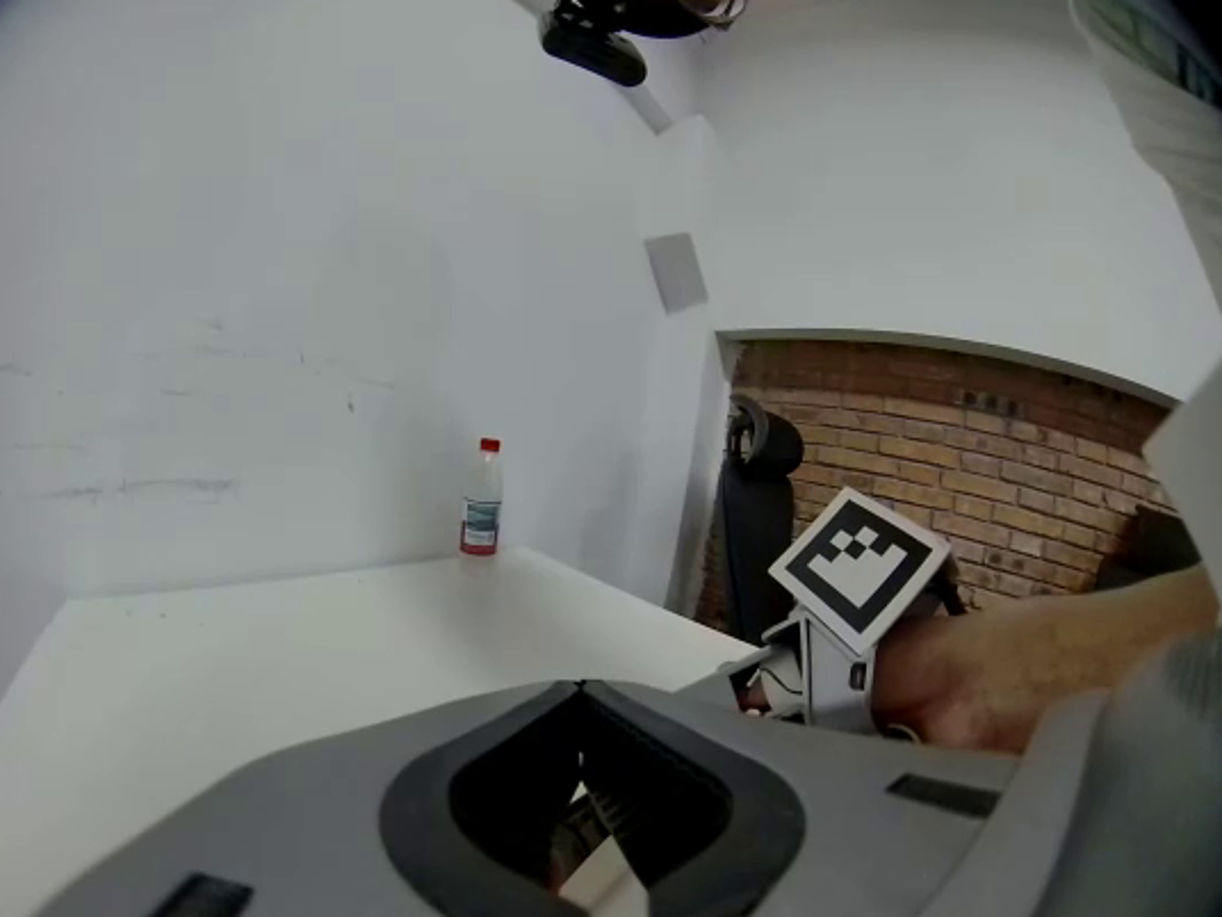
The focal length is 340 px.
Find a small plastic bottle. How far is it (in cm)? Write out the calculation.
Location: (482, 493)
Edge pixels: (477, 555), (488, 440)
Span in the image = √((488 - 477)² + (555 - 440)²) = 116 px
Physical span ≈ 19.6 cm
Distance = focal length · physical span / span in the image = 340 · 19.6 / 116 = 57.4 cm
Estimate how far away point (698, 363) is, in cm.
101.6
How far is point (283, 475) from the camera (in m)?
0.41
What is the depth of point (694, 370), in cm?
102.6
